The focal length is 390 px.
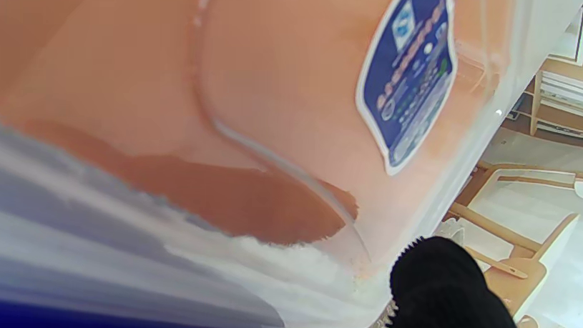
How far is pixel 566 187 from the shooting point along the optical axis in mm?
596

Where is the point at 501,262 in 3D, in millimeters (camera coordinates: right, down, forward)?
(283, 134, 539)

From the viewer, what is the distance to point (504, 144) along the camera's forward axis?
685 millimetres

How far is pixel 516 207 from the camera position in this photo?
0.60 m

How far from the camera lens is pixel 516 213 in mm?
590

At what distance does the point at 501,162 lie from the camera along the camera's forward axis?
661 millimetres

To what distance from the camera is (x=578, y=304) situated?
1.560 ft

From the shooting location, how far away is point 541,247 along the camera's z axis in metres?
0.54

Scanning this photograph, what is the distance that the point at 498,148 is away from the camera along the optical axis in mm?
682

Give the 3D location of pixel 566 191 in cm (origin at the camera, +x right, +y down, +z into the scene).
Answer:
(39.7, 4.2, 59.4)

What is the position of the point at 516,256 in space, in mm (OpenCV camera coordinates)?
(303, 126, 542)

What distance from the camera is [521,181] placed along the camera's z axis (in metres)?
0.62
